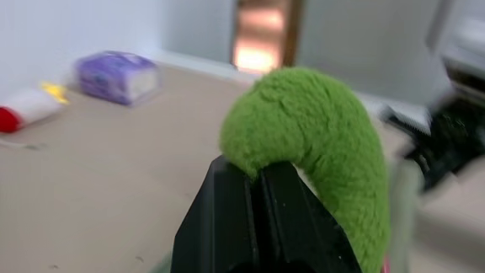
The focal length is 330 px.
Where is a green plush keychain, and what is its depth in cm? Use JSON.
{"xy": [298, 116], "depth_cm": 8.3}
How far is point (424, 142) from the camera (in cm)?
25.3
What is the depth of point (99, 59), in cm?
60.3
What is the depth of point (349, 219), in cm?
8.9
